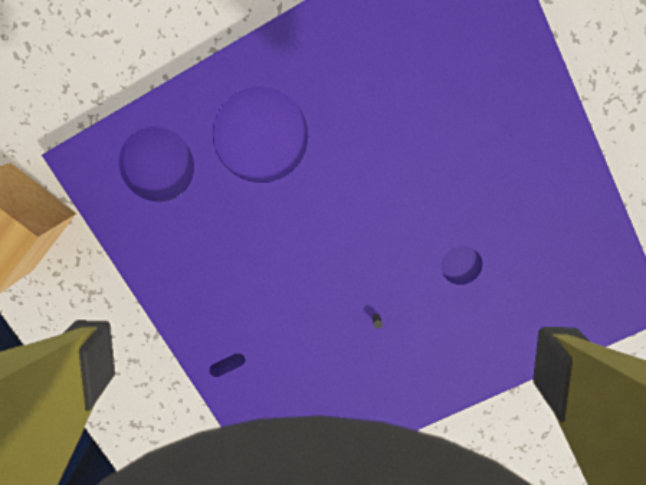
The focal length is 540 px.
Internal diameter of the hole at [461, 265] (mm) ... 19 millimeters
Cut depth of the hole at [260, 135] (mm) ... 3 millimeters
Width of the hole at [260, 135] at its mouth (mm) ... 41 millimeters
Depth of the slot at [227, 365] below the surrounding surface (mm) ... 8 millimeters
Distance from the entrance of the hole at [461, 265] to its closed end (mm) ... 4 millimeters
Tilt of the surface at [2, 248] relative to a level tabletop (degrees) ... 0°
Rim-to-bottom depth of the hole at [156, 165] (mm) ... 7 millimeters
